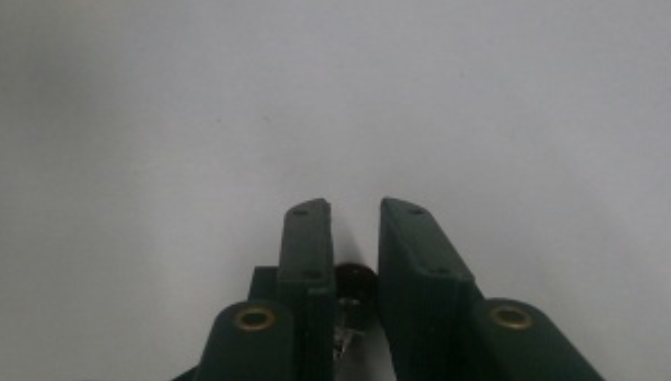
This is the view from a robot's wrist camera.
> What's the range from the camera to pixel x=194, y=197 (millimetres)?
126 millimetres
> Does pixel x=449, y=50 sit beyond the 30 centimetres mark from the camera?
no
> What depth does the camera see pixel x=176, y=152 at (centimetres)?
13.4 centimetres
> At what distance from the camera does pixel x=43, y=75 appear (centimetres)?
14.8 centimetres
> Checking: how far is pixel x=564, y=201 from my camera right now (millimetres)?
129 millimetres
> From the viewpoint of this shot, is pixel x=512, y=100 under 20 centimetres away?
yes
